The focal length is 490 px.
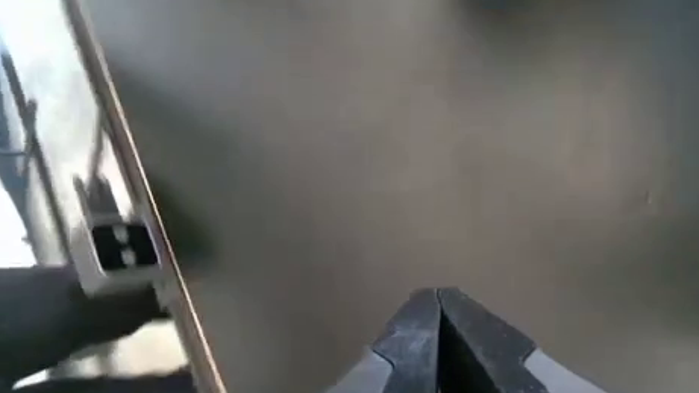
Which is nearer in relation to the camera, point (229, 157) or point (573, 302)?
point (573, 302)

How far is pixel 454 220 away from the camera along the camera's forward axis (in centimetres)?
25.0

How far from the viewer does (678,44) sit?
0.197 metres

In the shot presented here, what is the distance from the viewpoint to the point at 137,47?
0.396 metres

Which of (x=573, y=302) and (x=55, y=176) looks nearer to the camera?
(x=573, y=302)

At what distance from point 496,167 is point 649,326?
0.324 feet

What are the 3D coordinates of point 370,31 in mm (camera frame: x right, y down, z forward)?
(13, -92, 281)

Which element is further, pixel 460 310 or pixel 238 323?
pixel 238 323

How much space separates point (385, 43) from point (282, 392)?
21.9cm

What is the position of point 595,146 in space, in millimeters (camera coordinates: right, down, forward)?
(111, -23, 214)

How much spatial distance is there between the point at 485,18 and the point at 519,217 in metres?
0.100

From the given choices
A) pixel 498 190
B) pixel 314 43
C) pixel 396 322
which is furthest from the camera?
pixel 314 43

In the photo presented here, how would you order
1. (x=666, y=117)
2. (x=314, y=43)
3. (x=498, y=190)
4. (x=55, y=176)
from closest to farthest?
(x=666, y=117), (x=498, y=190), (x=314, y=43), (x=55, y=176)

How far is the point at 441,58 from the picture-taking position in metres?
0.256

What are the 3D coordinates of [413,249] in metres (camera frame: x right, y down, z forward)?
(0.035, 0.029, 0.262)

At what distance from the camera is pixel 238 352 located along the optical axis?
329mm

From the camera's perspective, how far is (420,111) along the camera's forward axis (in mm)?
262

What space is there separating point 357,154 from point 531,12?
0.115 meters

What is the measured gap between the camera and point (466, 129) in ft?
0.813

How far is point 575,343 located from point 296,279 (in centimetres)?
16.4

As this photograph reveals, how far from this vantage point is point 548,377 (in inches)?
2.44

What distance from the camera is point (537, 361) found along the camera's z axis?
67mm

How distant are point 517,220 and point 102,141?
0.334 metres
